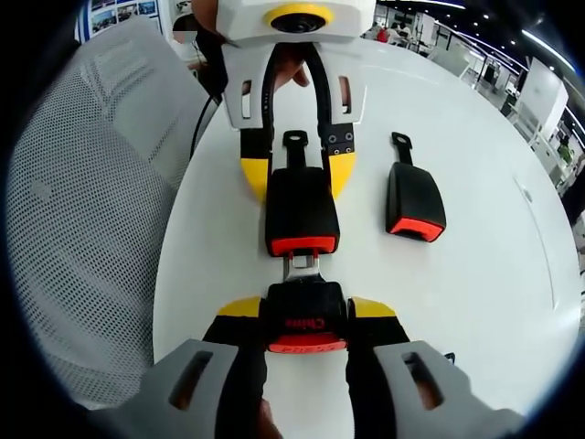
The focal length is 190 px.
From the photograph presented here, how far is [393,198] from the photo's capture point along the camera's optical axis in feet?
0.516

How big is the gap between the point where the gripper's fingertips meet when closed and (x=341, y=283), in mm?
34

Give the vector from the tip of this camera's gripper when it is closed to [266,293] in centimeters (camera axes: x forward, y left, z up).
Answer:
(0.9, 2.8, 0.7)

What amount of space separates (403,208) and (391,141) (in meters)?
0.145

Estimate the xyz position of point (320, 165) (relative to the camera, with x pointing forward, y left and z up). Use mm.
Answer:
(200, -23, 56)

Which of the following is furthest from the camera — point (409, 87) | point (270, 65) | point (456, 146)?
point (409, 87)

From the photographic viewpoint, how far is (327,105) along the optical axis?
0.118 meters

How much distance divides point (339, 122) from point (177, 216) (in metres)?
0.171

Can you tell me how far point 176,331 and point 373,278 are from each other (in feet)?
0.540

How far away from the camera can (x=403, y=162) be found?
7.94 inches

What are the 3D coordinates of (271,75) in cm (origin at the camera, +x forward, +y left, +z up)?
(10.1, 1.8, 9.4)

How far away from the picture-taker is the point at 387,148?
0.225 metres

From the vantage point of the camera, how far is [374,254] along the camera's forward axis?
151 mm

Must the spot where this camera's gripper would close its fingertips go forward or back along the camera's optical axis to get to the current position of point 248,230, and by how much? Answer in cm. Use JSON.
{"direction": "forward", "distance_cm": 3.6}

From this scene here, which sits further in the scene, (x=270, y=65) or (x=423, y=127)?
(x=423, y=127)

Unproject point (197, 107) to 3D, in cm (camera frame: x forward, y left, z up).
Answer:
(24.9, 16.5, 18.3)

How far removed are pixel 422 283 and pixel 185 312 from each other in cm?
19.9

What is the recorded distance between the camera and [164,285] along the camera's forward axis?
0.432 ft

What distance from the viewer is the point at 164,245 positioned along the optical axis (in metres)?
0.151

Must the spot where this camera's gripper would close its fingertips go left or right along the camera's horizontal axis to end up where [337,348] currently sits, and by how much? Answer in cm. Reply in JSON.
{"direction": "right", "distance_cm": 2.0}

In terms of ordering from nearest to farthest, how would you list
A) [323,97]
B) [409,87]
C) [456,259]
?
[323,97] < [456,259] < [409,87]

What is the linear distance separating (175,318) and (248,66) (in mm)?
192

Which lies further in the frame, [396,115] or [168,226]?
[396,115]

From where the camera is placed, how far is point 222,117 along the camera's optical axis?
26.5cm

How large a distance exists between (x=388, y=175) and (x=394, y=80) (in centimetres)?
41.3

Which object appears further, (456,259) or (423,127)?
(423,127)

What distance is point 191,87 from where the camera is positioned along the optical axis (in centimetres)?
22.4
